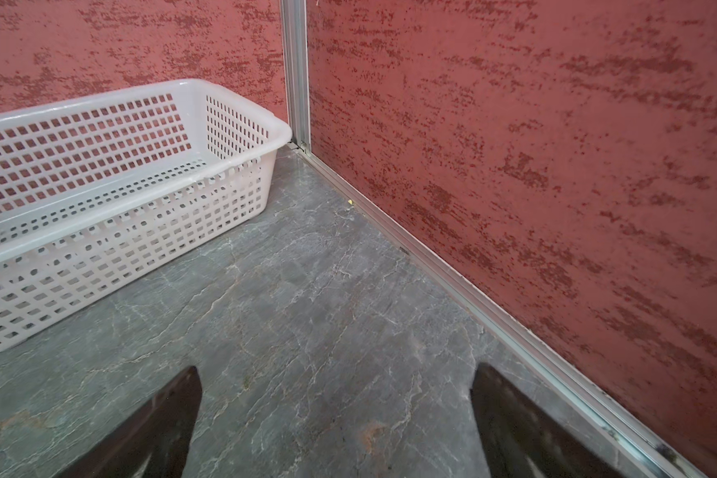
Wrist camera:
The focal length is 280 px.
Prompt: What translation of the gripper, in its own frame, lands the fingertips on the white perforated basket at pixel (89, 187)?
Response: Left 32.5 cm, down 3.8 cm, forward 29.9 cm

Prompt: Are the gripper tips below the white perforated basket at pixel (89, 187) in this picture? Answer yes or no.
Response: Yes

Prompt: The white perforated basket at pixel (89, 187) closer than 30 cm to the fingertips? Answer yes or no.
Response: No

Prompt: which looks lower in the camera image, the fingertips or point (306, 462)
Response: Point (306, 462)

